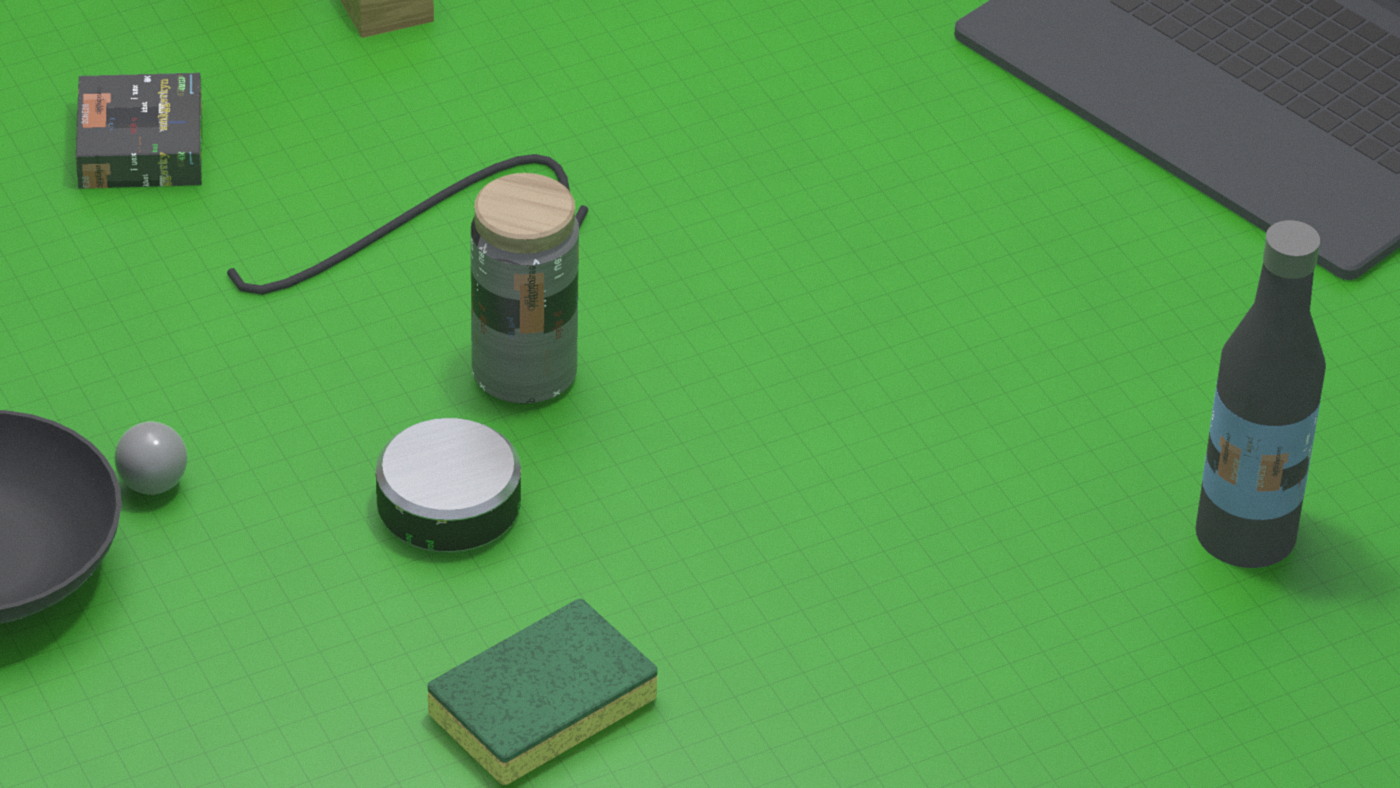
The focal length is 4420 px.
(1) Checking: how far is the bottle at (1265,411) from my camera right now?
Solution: Approximately 2.51 m.
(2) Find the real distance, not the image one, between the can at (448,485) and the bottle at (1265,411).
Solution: Roughly 0.47 m in a straight line.
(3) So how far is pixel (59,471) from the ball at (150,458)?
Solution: It comes to 0.06 m.
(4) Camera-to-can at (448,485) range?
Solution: I'd say 2.57 m.
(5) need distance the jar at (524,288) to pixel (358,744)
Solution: 0.30 m or so.
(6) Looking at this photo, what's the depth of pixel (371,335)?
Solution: Around 2.72 m.
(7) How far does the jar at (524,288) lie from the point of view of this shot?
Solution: Roughly 2.61 m.
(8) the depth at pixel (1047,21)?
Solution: Roughly 2.95 m from the viewpoint.
